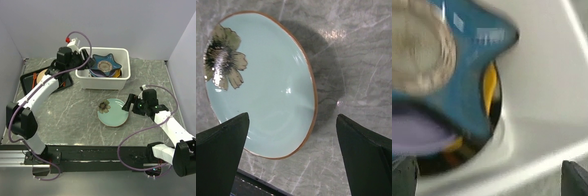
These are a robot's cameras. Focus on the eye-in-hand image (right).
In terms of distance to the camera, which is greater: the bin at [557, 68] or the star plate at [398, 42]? bin
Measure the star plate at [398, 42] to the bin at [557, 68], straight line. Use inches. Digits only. 6.6
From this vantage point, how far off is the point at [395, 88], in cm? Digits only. 32.8
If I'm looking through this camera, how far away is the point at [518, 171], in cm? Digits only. 29.8
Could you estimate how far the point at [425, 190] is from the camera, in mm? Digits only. 411
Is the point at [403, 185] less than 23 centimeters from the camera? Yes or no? Yes
